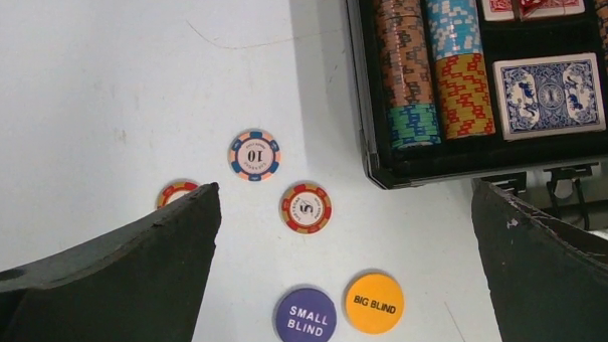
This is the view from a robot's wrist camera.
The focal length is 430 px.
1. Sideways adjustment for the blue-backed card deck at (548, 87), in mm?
right 165 mm
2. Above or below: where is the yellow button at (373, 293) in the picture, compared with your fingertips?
below
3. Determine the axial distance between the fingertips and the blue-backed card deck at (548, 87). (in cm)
17.9 cm
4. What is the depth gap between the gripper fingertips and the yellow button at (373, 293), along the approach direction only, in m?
0.048 m
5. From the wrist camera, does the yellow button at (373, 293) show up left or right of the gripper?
right
